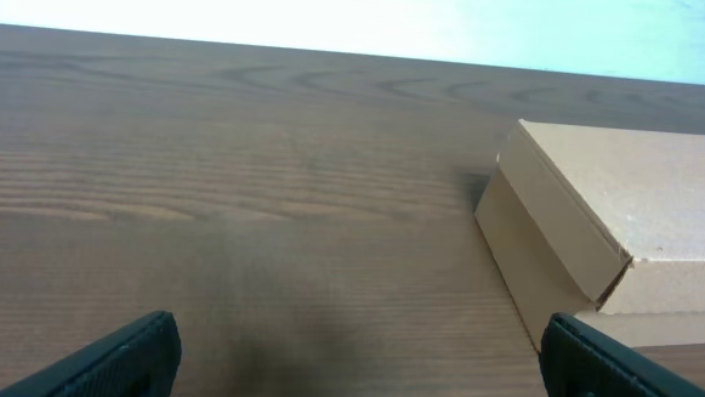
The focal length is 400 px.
Between the pale wall at (453, 11) and the container at (627, 238), which is further from where the shot was taken?
(a) the pale wall
(b) the container
Answer:
(a) the pale wall
For this image, determine the depth of the spot at (143, 381).
(a) 5.0 cm
(b) 8.3 cm
(c) 13.7 cm
(d) 3.1 cm
Answer:
(b) 8.3 cm
Checking: how far is the pale wall at (453, 11) from the container at (627, 238)?
(a) 99.9 cm
(b) 48.3 cm
Answer:
(b) 48.3 cm
